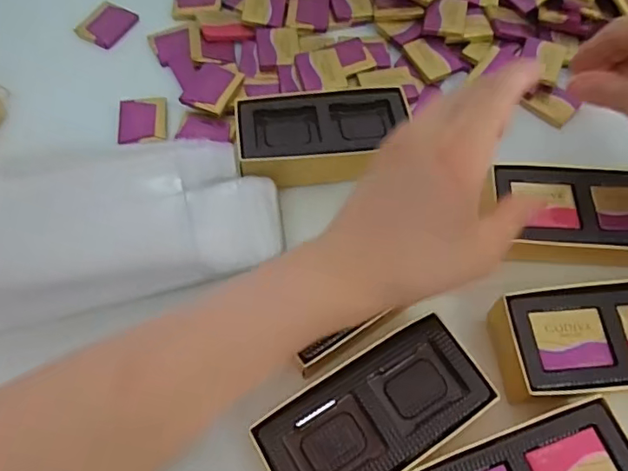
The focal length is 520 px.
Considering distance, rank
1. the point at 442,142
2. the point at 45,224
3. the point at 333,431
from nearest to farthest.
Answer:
1. the point at 442,142
2. the point at 333,431
3. the point at 45,224

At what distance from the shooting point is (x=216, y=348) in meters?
0.23

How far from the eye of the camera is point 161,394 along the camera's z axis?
0.713ft

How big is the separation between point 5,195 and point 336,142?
197 millimetres

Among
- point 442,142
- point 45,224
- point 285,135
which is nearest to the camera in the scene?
point 442,142

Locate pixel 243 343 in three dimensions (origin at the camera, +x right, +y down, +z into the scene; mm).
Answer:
(-31, 48, 234)

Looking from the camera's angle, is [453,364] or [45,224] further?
[45,224]

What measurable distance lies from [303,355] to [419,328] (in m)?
0.06

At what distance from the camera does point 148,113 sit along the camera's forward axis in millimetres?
377

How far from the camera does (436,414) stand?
0.851 feet

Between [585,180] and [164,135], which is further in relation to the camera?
[164,135]

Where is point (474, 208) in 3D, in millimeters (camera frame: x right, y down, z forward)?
(73, -12, 232)

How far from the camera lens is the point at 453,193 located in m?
0.23

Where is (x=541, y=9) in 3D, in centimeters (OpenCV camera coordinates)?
(18.1, -18.0, 40.5)

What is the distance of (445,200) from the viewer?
8.90 inches

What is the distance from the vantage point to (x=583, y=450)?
9.72 inches

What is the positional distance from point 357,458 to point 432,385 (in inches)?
2.10

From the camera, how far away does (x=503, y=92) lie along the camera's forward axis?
0.23 meters

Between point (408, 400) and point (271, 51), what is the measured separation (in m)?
0.27

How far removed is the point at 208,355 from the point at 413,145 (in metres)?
0.13

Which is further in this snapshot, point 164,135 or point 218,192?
point 164,135

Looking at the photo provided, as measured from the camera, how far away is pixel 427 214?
227mm

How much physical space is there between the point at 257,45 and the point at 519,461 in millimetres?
329
